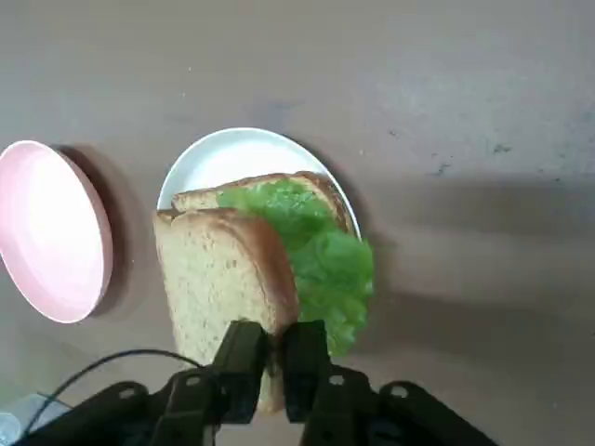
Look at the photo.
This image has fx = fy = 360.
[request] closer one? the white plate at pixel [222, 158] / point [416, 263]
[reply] point [416, 263]
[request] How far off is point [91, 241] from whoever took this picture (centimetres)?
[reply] roughly 37.9 centimetres
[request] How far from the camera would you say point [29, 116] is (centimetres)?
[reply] roughly 39.8 centimetres
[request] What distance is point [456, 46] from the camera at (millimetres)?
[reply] roughly 202 millimetres
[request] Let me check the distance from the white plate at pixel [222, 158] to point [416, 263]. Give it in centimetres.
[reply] roughly 16.2 centimetres
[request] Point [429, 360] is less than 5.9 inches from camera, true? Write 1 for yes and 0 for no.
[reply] 0
